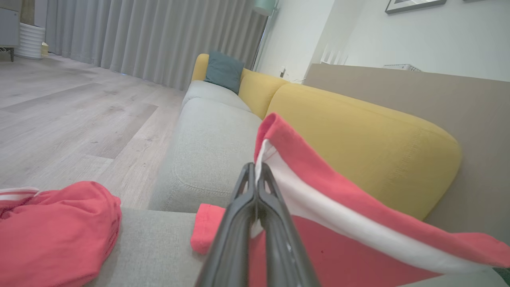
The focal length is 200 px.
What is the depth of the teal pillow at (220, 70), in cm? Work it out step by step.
Physical span ~ 43.7 cm
Endpoints: (208, 65), (240, 78)
Span in pixels = sqrt((240 - 208)**2 + (78 - 65)**2) = 35 px
Depth = focal length * physical span / span in pixels = 200 * 43.7 / 35 = 249.7 cm
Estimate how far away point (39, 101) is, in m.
1.254
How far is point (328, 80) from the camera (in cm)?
143.6
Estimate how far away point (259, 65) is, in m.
3.068
